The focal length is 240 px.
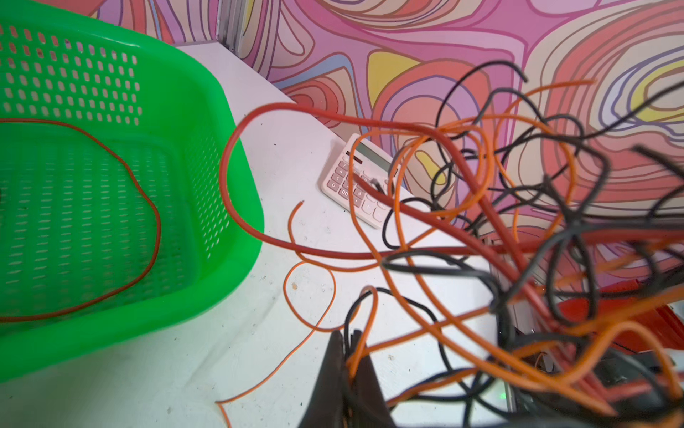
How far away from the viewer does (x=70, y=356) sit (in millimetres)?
103

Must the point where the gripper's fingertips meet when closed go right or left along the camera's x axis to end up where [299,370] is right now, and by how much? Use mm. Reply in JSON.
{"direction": "left", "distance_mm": 42}

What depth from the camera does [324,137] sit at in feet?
1.54

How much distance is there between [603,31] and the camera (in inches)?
13.20

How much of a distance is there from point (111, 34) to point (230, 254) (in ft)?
0.76

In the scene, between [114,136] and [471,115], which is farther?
[471,115]

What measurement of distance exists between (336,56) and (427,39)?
176 millimetres

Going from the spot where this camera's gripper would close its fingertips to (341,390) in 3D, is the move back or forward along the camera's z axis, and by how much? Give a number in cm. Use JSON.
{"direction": "back", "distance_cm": 3.0}

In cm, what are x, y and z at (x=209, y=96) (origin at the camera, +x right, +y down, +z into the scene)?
(-13.5, -10.6, 23.9)

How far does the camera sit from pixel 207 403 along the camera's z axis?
182 mm

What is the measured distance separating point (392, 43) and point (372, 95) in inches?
3.57

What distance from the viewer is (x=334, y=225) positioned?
35.1 centimetres

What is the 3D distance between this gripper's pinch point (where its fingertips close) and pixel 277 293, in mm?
179

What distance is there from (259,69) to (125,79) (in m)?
0.37

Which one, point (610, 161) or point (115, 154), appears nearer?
point (115, 154)

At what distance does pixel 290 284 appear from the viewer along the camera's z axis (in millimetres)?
269

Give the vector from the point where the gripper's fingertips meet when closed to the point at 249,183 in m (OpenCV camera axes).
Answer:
(-0.077, -0.072, 0.103)

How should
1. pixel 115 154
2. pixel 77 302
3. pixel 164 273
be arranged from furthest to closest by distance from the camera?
pixel 115 154 → pixel 164 273 → pixel 77 302

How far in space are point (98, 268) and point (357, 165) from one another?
0.35 m

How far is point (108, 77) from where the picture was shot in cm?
23.3

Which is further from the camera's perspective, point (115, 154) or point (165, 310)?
point (115, 154)

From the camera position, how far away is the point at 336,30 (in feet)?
1.50

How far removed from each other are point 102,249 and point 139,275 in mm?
37

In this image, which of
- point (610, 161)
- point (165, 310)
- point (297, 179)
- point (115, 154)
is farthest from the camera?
point (610, 161)

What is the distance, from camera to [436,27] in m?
0.40

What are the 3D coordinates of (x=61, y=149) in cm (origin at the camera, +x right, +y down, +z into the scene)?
(-27.2, -5.5, 23.0)

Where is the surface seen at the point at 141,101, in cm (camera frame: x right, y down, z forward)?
(-21.8, -10.9, 25.7)
